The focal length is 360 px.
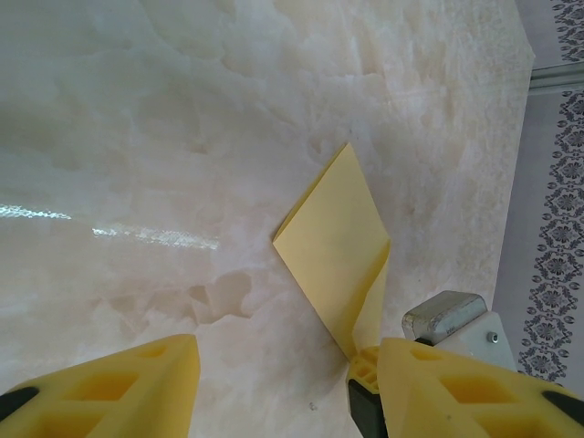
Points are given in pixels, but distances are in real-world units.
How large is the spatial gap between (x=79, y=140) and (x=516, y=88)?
648mm

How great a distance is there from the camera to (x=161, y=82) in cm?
15.1

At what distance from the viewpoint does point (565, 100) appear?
2.216 ft

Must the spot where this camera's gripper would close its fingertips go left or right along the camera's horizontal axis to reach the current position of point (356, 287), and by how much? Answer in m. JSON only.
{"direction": "right", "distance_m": 0.055}

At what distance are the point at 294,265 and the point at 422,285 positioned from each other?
21.0 centimetres

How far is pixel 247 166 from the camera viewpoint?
190mm

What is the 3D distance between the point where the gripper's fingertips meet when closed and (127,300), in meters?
0.09

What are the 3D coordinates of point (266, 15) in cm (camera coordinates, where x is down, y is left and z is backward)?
(-10.8, 1.0, -18.7)

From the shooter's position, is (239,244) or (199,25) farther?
(239,244)

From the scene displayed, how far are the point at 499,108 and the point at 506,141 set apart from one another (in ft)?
0.25

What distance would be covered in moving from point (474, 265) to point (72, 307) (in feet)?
1.68

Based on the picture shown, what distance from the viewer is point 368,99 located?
265 millimetres

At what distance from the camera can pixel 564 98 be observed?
67.7 cm

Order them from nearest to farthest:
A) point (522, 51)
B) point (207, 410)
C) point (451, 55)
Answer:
1. point (207, 410)
2. point (451, 55)
3. point (522, 51)

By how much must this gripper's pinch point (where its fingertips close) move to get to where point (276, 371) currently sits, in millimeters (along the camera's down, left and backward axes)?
(60, 7, -133)

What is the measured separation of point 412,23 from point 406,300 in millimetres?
253

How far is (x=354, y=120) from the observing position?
25.5 centimetres

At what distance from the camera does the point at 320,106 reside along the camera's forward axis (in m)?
0.23

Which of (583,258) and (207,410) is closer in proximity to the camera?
(207,410)

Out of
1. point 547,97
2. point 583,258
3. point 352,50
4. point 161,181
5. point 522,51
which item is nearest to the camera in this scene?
point 161,181

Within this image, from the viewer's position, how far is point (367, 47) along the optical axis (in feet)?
0.84

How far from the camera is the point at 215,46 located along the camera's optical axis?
0.550 feet

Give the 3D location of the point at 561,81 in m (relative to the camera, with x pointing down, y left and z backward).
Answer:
(-0.265, -0.521, -0.671)

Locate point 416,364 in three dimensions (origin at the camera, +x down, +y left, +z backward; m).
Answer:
(0.029, -0.027, -0.073)

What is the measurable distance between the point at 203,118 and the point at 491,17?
454 millimetres

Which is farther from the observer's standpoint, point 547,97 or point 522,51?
point 547,97

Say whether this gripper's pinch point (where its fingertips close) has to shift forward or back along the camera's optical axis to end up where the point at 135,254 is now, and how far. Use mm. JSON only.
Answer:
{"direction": "forward", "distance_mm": 58}
